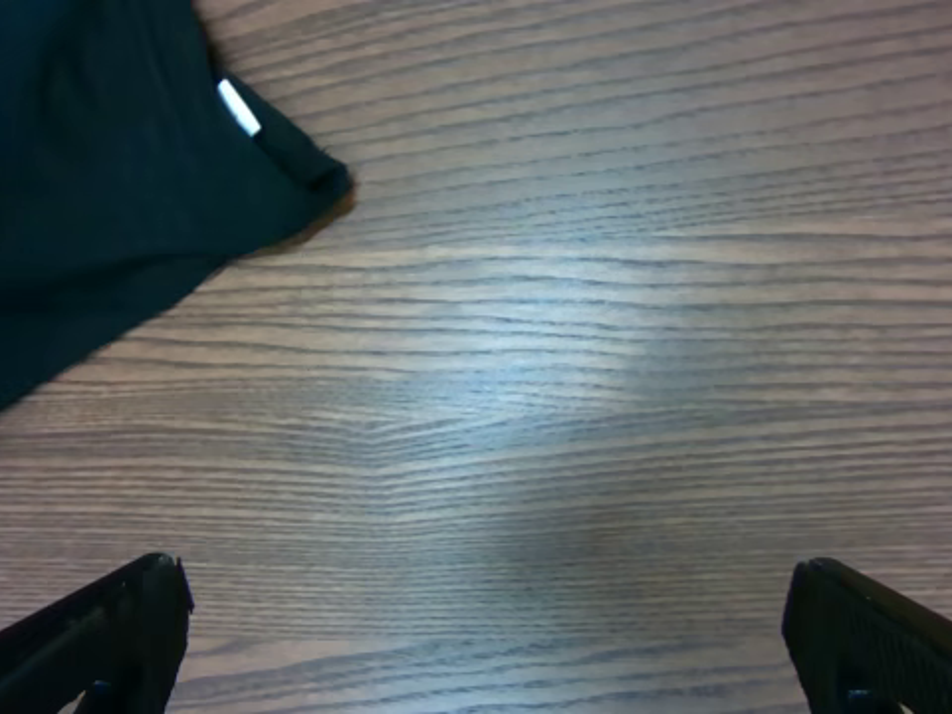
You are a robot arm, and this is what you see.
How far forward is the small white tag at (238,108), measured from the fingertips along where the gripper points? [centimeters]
22.8 cm ahead.
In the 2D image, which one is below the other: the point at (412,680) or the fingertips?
The point at (412,680) appears below the fingertips in the 2D image.
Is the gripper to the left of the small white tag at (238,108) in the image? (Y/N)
N.
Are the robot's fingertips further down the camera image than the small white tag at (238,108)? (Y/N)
Y.
